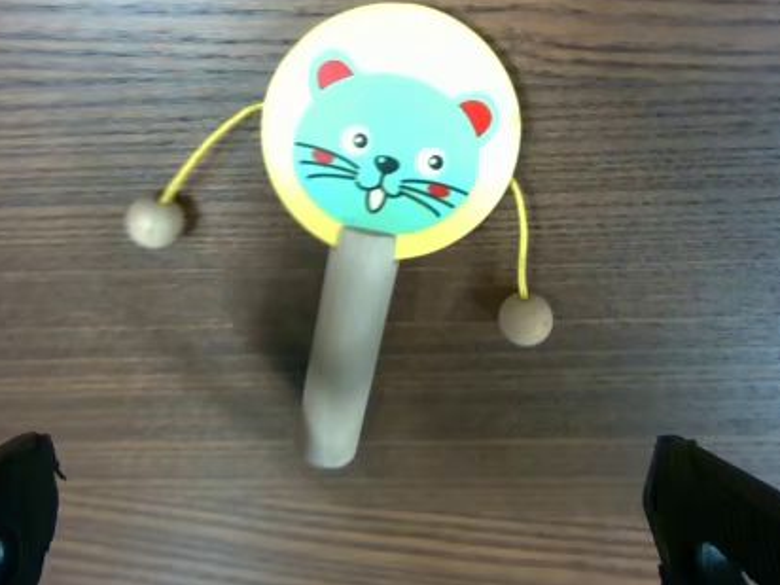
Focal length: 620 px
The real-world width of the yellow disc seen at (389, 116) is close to 5.0 centimeters.
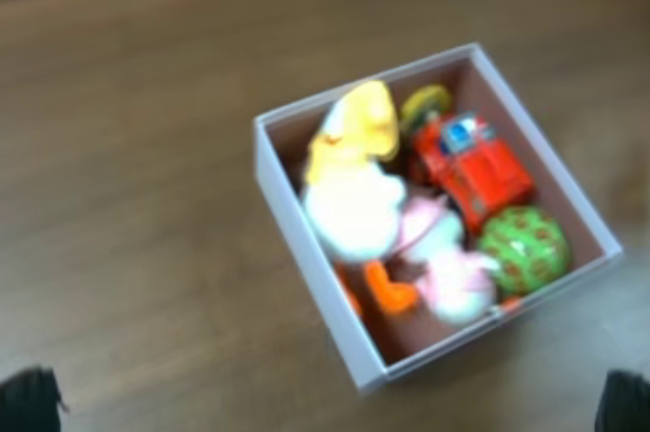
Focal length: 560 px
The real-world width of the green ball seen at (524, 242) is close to 4.9 centimeters.
